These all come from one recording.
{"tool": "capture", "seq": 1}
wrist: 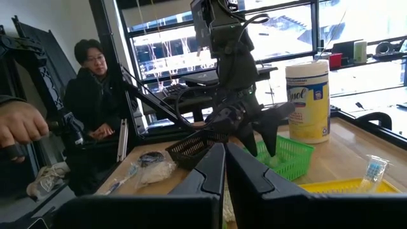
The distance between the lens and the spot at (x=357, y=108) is 112.2 in.
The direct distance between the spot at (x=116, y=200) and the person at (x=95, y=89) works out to 65.7 in.
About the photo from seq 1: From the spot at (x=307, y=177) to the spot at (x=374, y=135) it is 10.6 in.
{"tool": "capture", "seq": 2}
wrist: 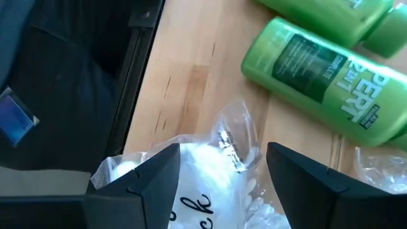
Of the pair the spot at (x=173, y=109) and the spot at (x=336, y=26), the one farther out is the spot at (x=173, y=109).
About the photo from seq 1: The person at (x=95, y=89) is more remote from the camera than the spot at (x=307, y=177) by 42.1 in.
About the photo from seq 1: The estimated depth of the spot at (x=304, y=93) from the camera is 20.3 in.
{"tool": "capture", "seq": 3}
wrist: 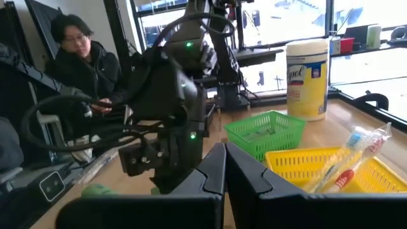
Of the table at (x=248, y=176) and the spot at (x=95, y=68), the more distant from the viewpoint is the spot at (x=95, y=68).
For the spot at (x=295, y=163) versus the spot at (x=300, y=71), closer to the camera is the spot at (x=295, y=163).
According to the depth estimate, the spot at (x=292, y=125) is 18.4 in from the camera.
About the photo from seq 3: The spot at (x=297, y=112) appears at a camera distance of 22.5 in.
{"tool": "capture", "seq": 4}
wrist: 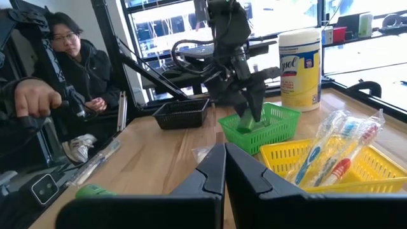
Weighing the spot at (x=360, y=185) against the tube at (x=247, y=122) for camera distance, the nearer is the spot at (x=360, y=185).
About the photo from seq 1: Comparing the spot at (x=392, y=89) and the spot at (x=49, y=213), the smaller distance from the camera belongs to the spot at (x=49, y=213).
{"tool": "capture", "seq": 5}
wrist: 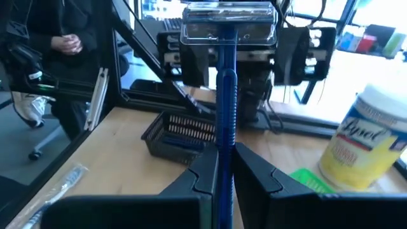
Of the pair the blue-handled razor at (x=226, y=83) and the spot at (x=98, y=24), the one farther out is the spot at (x=98, y=24).
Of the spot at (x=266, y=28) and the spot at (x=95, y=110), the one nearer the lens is the spot at (x=266, y=28).
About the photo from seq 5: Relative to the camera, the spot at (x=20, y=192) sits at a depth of 12.8 in.
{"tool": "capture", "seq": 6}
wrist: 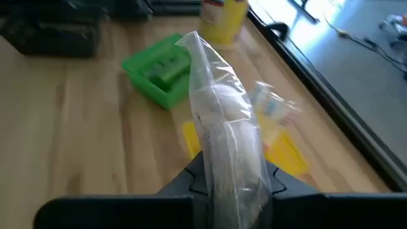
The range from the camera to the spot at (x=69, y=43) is 15.4 in.
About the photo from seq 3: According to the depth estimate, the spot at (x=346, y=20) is 123.6 in from the camera.
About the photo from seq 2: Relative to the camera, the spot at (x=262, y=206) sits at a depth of 4.3 in.
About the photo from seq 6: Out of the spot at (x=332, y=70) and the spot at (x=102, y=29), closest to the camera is the spot at (x=102, y=29).
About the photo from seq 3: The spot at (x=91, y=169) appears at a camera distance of 18.4 in.
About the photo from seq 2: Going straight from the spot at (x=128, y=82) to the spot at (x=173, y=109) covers 1.7 in.
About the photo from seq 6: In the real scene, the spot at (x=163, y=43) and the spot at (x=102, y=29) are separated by 7.6 in, point to point.
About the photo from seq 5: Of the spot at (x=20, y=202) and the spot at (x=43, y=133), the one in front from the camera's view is the spot at (x=20, y=202).
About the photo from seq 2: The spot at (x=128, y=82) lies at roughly 6.2 in from the camera.
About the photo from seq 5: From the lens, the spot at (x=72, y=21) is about 44.9 in away.
